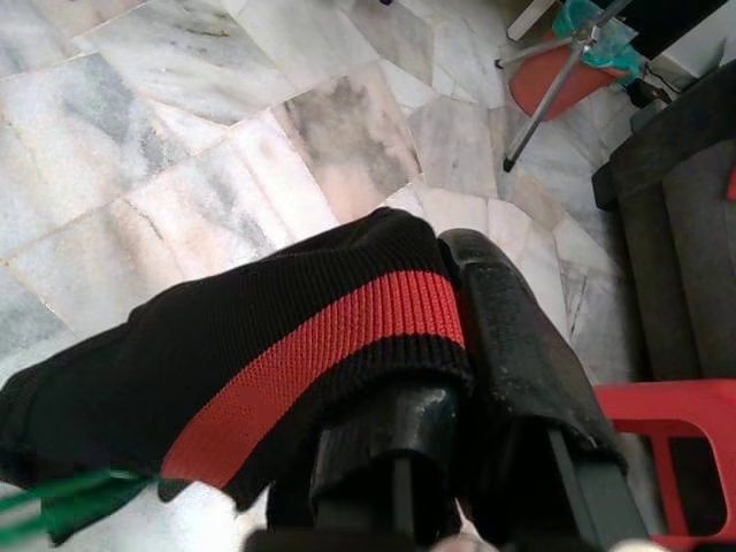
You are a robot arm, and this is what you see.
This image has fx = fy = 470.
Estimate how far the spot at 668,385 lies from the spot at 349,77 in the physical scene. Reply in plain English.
Roughly 94.1 centimetres.
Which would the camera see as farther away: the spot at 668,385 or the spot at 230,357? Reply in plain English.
The farther one is the spot at 668,385.
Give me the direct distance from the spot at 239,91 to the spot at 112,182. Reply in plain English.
About 33.3 centimetres.
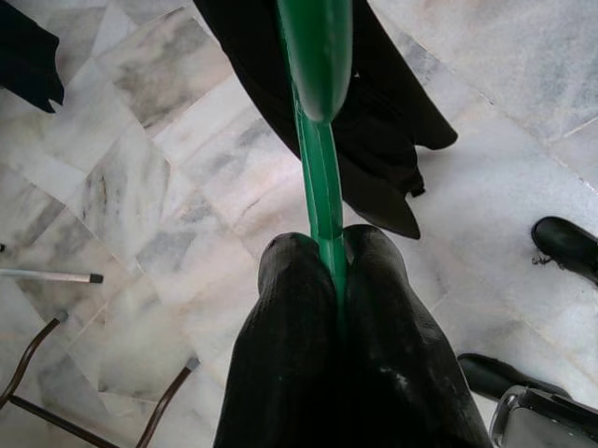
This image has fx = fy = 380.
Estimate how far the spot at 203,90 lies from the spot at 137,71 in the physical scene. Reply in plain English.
Roughly 24.4 centimetres.
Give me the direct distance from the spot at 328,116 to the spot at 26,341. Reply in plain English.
About 134.8 centimetres.
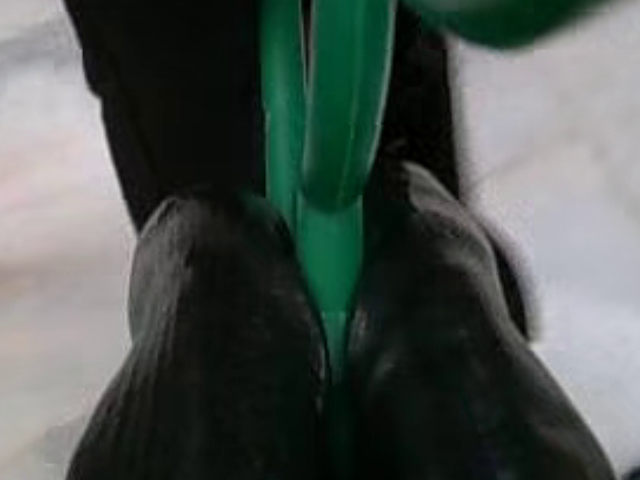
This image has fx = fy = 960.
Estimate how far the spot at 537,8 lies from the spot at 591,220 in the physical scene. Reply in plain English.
Roughly 79.4 centimetres.
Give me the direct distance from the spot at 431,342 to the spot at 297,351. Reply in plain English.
About 0.9 centimetres.
